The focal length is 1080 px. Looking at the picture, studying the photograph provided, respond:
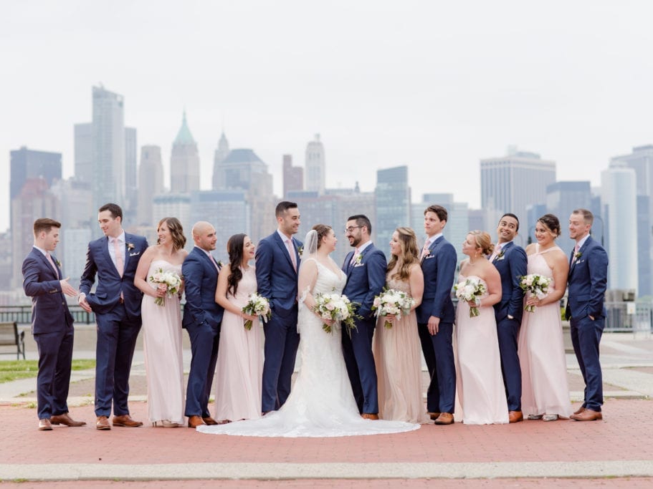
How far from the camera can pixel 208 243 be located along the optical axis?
36.9ft

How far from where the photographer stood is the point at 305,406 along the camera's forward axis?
10.9 m

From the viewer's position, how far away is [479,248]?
11681mm

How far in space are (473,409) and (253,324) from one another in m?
2.49

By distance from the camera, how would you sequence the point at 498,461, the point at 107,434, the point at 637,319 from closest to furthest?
1. the point at 498,461
2. the point at 107,434
3. the point at 637,319

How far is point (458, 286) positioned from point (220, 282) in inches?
99.1

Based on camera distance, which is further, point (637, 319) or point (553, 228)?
point (637, 319)

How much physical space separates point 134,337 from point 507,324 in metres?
3.98

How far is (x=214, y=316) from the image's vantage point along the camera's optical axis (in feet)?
37.4

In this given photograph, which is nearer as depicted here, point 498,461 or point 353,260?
point 498,461

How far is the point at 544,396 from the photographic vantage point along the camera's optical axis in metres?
11.6

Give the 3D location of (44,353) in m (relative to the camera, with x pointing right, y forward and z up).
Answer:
(-2.91, 11.12, -1.12)

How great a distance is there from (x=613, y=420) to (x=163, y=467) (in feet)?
17.4

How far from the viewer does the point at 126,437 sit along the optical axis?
1041 centimetres

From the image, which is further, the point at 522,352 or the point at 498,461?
the point at 522,352

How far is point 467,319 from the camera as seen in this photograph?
38.2 ft

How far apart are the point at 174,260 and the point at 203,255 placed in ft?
1.15

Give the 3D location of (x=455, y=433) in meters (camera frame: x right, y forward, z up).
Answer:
(1.26, 10.55, -1.84)

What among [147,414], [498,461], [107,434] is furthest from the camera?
[147,414]

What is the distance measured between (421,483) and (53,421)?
503cm

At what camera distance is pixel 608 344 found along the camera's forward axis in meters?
28.8

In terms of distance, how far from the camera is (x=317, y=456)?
9.03 m

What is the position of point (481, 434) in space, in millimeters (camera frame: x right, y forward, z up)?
(1489, 10423, -1834)
